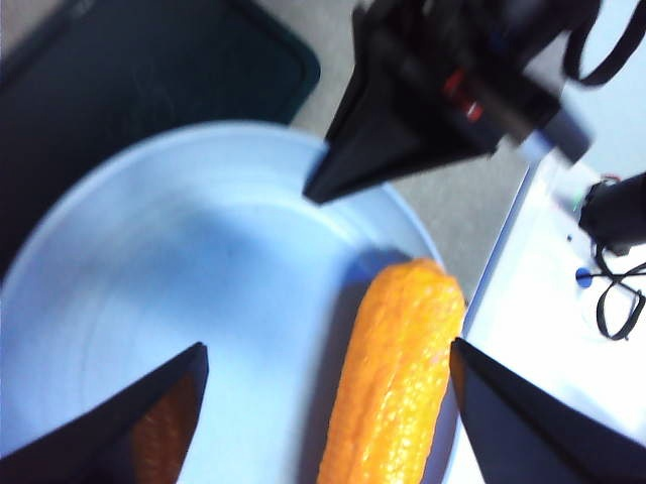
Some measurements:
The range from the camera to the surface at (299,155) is 223 mm.
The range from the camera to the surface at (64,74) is 303 mm.
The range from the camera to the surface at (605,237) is 425 mm.
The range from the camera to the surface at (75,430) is 80 mm.
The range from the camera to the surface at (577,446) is 72 mm.
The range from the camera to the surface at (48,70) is 300 mm.
